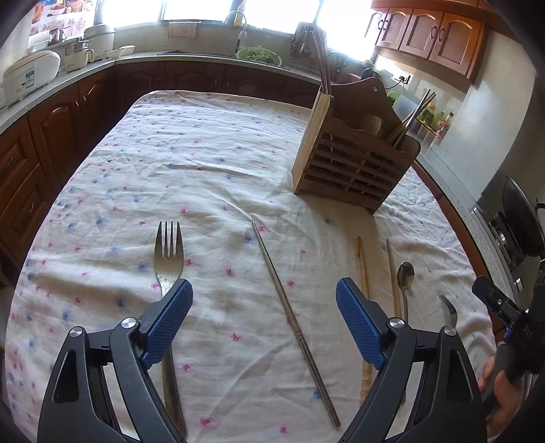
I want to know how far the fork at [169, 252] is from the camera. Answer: 17.9 cm
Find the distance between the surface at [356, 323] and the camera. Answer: 8.4 cm
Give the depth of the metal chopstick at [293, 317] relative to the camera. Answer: 17.1 cm
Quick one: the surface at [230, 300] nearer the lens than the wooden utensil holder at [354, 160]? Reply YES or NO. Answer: YES
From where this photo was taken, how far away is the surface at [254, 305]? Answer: 17.0 cm
